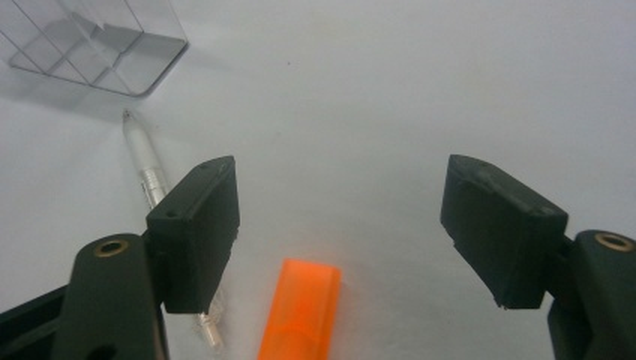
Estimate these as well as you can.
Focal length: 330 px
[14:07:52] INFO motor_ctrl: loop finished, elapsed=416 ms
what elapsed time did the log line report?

416 ms

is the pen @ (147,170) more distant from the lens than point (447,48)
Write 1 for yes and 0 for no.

0

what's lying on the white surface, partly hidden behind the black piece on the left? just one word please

pen

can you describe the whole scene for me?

two black gripper jaws are open over a plain white surface. a white and silver pen lies on the left, partly blocked by one jaw, and a bright orange object sits at the bottom between the jaws. there's also part of a clear plastic container in the top left corner.

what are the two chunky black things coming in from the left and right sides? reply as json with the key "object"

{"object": "gripper jaws"}

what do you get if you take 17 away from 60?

60 minus 17 is 43.

